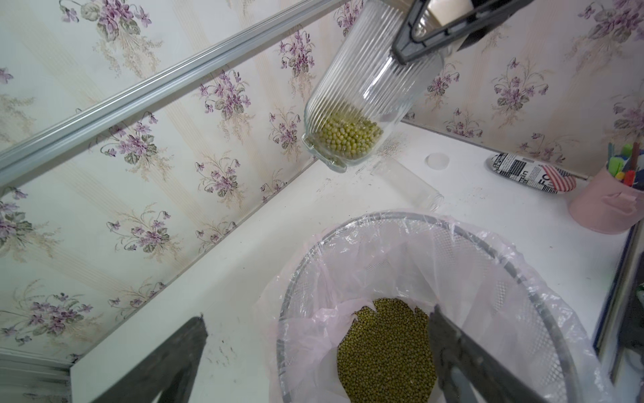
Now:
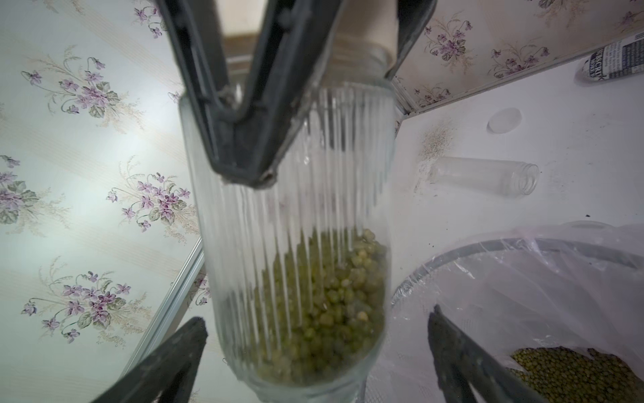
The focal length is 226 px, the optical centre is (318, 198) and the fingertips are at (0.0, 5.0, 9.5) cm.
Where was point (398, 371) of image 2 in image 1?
[325, 274]
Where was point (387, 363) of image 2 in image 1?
[322, 262]
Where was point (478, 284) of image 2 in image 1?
[403, 240]
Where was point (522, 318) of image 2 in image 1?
[402, 274]
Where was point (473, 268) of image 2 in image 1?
[412, 228]
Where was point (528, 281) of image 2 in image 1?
[432, 250]
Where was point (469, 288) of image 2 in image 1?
[399, 239]
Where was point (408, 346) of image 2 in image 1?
[339, 260]
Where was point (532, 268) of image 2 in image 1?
[441, 240]
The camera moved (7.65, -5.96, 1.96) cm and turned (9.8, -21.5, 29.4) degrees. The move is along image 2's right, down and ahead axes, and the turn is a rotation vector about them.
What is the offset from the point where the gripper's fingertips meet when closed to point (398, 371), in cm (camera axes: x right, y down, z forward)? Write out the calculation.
In image 1: (325, 274)
Lens distortion: small
Corrected for the turn = (325, 274) rotated by (-9.8, 21.5, -29.4) degrees = (473, 291)
Shift in y = 291 - 371 = -80 px
Pixels from centre = 291 - 198 = 93 px
Depth = (focal length × move down - pixels from centre × move ahead) / shift = (226 × (-5.96) - 93 × 1.96) / (-80) = (-1346.96 - 182.28) / (-80) = -1529.24 / (-80) = 19.1 cm
Right of the camera ≈ 6.8 cm
Down from the camera ≈ 13.7 cm
Offset = (right, down, depth) - fingertips = (6.8, 13.7, 19.1) - (0.0, 5.0, 9.5) = (6.8, 8.7, 9.6) cm
Is that point where the fingertips would close? no
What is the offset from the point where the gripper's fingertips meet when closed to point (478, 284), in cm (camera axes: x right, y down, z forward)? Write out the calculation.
In image 1: (403, 240)
Lens distortion: small
Corrected for the turn = (403, 240) rotated by (-9.8, 21.5, -29.4) degrees = (550, 208)
Shift in y = 208 - 284 = -76 px
Pixels from centre = 208 - 198 = 10 px
Depth = (focal length × move down - pixels from centre × move ahead) / shift = (226 × (-5.96) - 10 × 1.96) / (-76) = (-1346.96 - 19.6) / (-76) = -1366.56 / (-76) = 18.0 cm
Right of the camera ≈ 12.8 cm
Down from the camera ≈ 6.4 cm
Offset = (right, down, depth) - fingertips = (12.8, 6.4, 18.0) - (0.0, 5.0, 9.5) = (12.8, 1.4, 8.5) cm
Is that point where the fingertips would close? no
